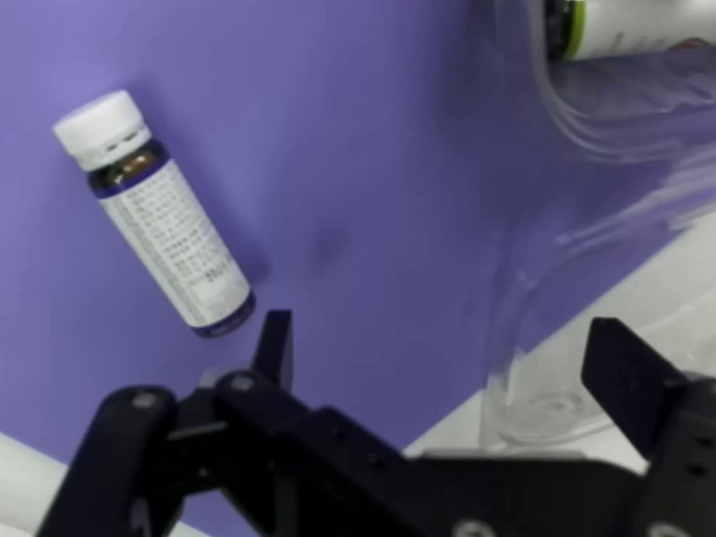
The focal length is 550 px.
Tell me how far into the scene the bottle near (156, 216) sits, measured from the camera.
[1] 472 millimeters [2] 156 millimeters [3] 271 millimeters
2
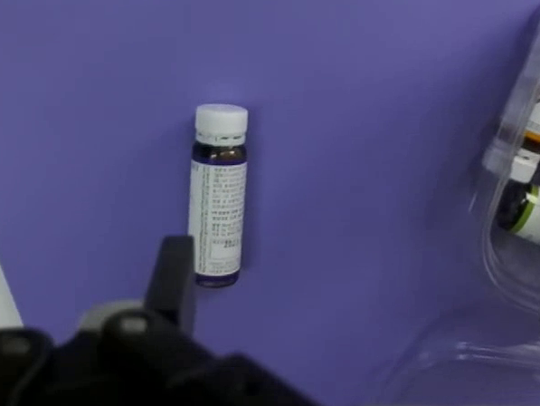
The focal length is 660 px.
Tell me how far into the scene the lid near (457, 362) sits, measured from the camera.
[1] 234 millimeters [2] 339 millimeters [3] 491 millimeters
2
